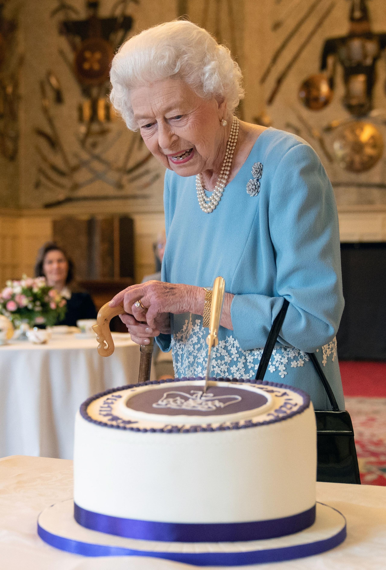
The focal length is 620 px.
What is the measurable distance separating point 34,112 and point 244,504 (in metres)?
10.4

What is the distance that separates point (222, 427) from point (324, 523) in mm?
232

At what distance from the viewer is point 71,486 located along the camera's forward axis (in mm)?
1011

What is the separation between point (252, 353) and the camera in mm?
1384

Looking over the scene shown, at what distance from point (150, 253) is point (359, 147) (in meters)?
3.59

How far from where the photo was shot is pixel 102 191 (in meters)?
10.1

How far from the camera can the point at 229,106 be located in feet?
4.92

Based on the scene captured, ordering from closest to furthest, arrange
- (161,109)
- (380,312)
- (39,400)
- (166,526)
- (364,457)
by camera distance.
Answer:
(166,526) → (161,109) → (39,400) → (364,457) → (380,312)

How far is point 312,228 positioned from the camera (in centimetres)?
127

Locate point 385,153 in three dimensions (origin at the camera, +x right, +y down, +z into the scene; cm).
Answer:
(284, -193, 908)

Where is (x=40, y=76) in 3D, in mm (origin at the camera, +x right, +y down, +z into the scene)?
(-2536, -3462, 10234)

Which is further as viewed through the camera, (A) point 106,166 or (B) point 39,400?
(A) point 106,166

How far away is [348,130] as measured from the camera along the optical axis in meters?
9.16

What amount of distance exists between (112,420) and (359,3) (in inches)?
387

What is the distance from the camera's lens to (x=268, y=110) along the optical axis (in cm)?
941

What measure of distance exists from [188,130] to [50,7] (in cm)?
1019

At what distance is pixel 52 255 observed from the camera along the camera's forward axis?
577 centimetres

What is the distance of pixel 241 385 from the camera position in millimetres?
909

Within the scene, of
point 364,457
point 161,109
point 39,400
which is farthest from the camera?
point 364,457

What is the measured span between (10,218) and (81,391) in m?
7.21

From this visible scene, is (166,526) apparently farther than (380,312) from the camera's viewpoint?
No

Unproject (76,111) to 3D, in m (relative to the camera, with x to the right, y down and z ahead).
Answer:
(-1.91, -2.84, 10.11)
